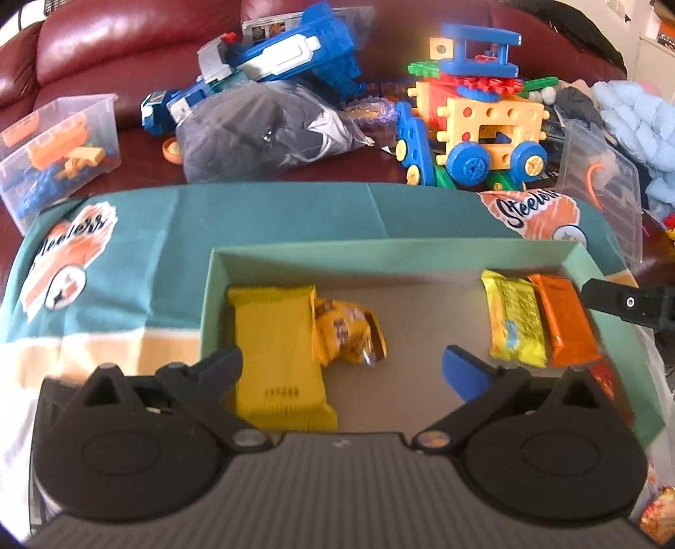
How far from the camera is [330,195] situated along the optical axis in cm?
35.2

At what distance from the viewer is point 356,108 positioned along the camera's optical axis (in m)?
0.543

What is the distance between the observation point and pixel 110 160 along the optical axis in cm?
44.5

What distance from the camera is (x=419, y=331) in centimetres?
25.4

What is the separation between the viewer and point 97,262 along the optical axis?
0.260m

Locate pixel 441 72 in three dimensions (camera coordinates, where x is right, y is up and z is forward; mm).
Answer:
(144, 285, 370)

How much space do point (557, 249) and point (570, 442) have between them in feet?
1.008

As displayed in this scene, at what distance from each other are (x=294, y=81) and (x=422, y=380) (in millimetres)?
537

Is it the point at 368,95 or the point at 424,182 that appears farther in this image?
the point at 368,95

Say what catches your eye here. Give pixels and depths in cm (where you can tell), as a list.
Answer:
- red wrapper (603, 376)
- crumpled yellow-and-brown snack bag (348, 334): 21.1 cm
- yellow-and-blue wheeled construction toy (485, 127): 42.3 cm
- blue robot toy (274, 72): 48.8 cm
- flat yellow foil snack packet (279, 353): 20.6 cm
- shallow pale-green cardboard box (392, 256): 25.1 cm

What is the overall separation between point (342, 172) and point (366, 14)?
0.419 m

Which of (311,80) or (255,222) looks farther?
(311,80)

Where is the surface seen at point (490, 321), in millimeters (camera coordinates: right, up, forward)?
(139, -46, 266)

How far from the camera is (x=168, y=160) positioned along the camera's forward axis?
49.5 centimetres

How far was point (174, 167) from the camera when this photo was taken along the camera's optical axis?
0.484 meters

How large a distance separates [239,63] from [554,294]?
24.26 inches

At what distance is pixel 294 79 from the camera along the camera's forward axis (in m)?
0.511

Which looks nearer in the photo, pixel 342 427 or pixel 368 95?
pixel 342 427
